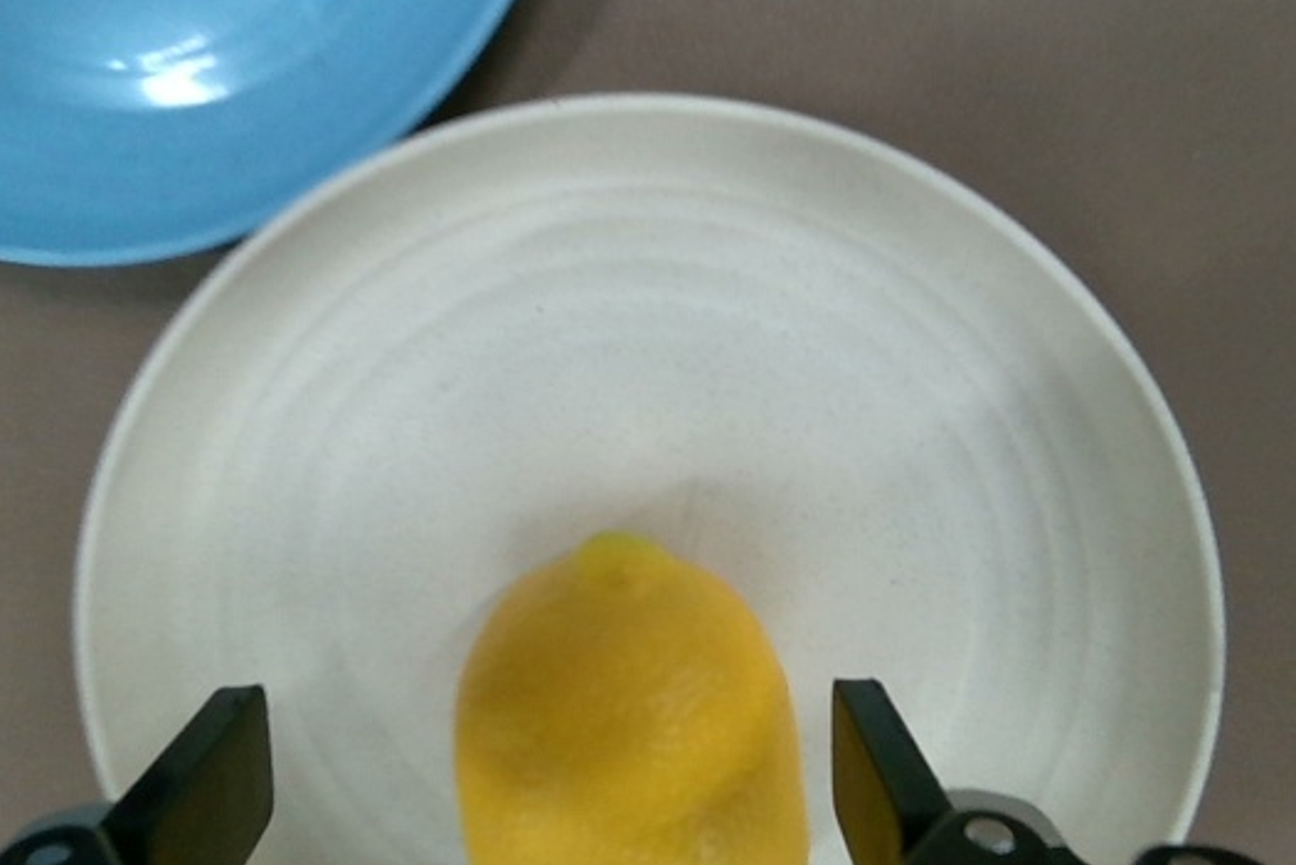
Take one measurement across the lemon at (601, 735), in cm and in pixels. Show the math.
True size: about 5.8 cm
Edges: (454, 735), (797, 735)
Size in the image = 797 - 454 = 343 px
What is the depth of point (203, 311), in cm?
17.0
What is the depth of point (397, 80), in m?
0.17
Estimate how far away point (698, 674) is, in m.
0.15
